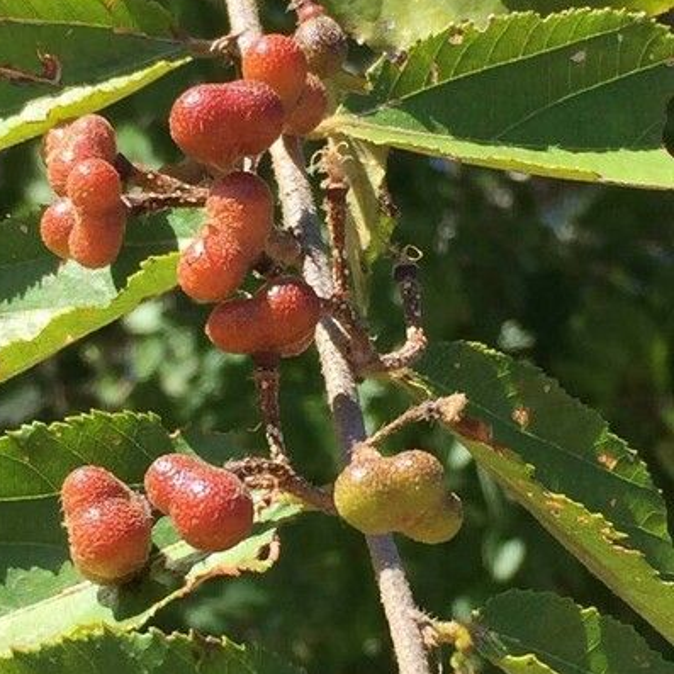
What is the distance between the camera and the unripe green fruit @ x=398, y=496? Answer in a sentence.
From the lens, the unripe green fruit @ x=398, y=496 is about 208 mm away.
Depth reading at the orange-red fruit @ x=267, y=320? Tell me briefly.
The scene depth at the orange-red fruit @ x=267, y=320 is 216 mm.
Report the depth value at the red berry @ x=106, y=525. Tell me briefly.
The scene depth at the red berry @ x=106, y=525 is 218 mm.
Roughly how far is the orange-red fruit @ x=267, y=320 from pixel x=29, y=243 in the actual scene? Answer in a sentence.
Measured in 3D, the distance from the orange-red fruit @ x=267, y=320 to pixel x=29, y=243 is 41 mm.
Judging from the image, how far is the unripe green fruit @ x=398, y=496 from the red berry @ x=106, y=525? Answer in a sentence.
The actual distance between the unripe green fruit @ x=398, y=496 and the red berry @ x=106, y=525 is close to 28 mm.
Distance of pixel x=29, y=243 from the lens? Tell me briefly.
The camera sees pixel x=29, y=243 at a depth of 249 mm.
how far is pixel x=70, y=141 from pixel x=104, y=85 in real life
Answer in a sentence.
The segment joining pixel x=104, y=85 and pixel x=70, y=141 has a length of 14 mm.
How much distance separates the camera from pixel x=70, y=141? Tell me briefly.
Pixel x=70, y=141 is at a depth of 233 mm.
